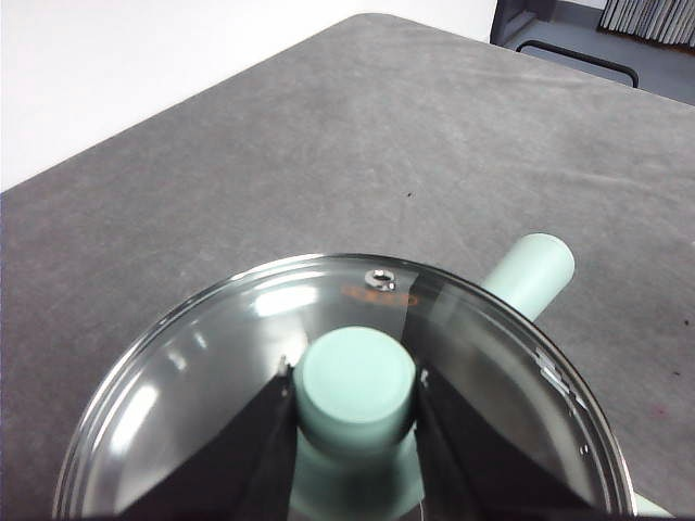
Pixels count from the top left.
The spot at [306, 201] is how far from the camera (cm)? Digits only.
44.8
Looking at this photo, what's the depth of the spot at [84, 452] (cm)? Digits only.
14.3
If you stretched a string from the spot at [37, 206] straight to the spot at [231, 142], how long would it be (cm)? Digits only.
18.2
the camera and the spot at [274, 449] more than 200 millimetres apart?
no
